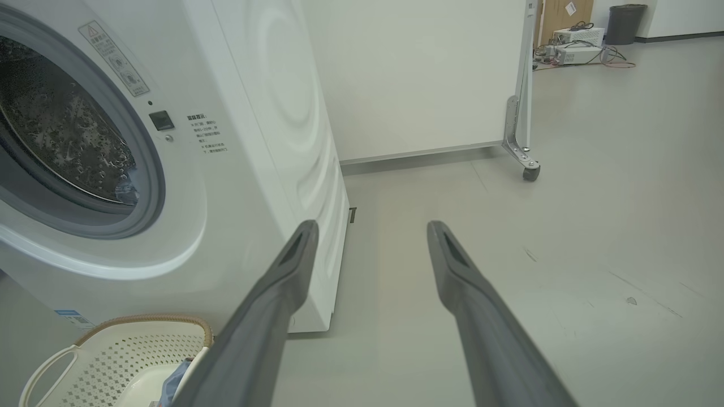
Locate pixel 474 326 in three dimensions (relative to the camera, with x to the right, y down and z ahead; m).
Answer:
(0.030, 0.026, 0.072)

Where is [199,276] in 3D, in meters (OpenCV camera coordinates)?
(-0.279, 0.089, 0.486)

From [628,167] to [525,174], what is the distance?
13.36 inches

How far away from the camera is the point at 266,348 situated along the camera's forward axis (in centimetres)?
6.7

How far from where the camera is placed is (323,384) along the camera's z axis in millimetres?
532

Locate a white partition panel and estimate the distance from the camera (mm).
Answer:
(418, 79), 953 mm

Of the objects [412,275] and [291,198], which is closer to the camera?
[291,198]

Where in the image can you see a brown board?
[565,13]

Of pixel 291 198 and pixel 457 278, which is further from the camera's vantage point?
pixel 291 198

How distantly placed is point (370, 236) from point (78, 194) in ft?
2.187

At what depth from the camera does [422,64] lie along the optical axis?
92.2cm

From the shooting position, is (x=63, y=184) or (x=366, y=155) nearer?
(x=63, y=184)

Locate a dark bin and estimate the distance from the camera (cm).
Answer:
[622, 22], 255.4 cm

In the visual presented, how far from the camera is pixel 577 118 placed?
4.233 feet

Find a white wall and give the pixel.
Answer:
(678, 17)

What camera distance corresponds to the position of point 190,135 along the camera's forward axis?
0.331m

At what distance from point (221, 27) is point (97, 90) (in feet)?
0.506

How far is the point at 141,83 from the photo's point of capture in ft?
0.973

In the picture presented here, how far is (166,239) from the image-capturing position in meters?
0.464

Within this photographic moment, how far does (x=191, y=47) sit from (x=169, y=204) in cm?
23.8

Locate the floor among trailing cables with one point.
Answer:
[616, 63]

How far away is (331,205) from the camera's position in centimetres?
73.1
